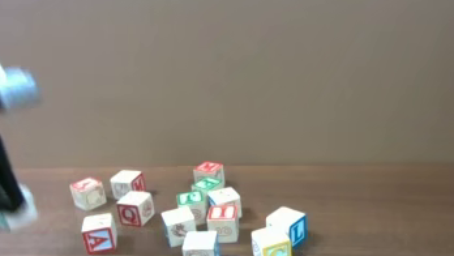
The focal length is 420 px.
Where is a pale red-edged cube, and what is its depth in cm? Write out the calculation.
Position in the image: (135, 207)
Opposite edges: (116, 208), (153, 208)
Size in the image = 153 − 116 = 37 px
Actual size ≈ 4.1 cm
Distance = focal length × actual size ÷ size in the image = 420 × 4.1 ÷ 37 = 46.5 cm
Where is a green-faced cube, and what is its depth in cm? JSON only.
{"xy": [191, 200], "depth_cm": 48.4}
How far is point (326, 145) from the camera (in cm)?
62.4
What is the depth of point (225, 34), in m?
0.57
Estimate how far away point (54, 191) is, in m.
0.59
